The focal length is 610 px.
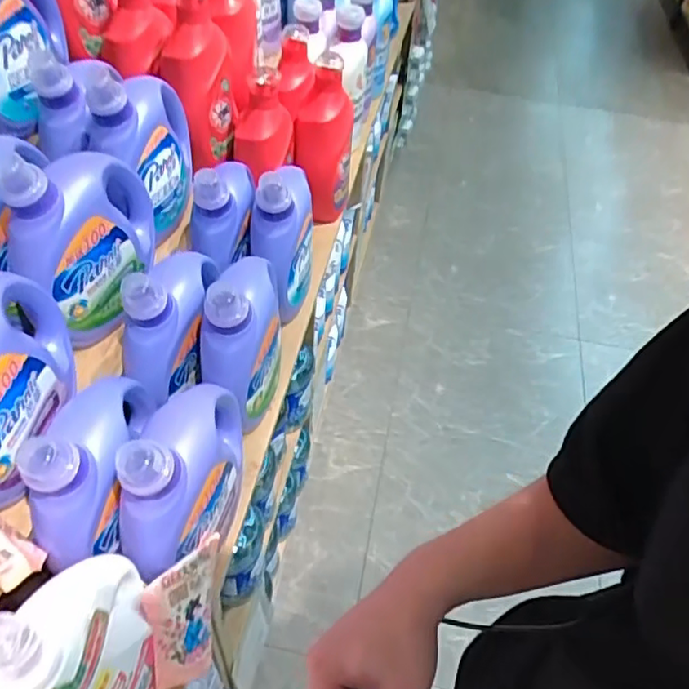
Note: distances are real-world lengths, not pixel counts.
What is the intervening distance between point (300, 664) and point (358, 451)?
648 mm

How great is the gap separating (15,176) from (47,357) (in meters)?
0.219

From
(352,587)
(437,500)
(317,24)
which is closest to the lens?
(317,24)

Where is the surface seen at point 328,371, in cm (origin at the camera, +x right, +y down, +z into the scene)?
(-5.0, 8.4, 192.8)

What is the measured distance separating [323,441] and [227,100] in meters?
1.108

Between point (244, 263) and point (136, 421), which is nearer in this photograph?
point (136, 421)

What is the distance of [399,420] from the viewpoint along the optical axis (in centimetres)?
205.9

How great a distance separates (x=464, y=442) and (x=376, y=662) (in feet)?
5.415

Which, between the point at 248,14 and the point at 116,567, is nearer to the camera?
the point at 116,567

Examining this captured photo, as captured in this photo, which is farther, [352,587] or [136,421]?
[352,587]

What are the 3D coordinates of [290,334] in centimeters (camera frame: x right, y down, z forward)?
(-10.8, -2.0, 121.9)

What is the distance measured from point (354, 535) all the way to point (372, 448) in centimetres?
29.1

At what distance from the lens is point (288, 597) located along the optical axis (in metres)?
1.602

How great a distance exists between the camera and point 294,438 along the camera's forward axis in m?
1.421

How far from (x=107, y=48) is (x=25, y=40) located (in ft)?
0.771

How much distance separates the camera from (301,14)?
1.460m

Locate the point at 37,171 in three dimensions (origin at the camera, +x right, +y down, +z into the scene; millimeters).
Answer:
(-372, -209, 739)

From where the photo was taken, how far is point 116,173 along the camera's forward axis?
88.4 cm

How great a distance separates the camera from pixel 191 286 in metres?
0.933

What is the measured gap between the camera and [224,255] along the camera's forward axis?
3.525 feet

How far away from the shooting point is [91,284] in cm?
85.7

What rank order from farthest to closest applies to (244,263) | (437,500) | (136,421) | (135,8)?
(437,500)
(135,8)
(244,263)
(136,421)

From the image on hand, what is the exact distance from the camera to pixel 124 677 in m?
0.614
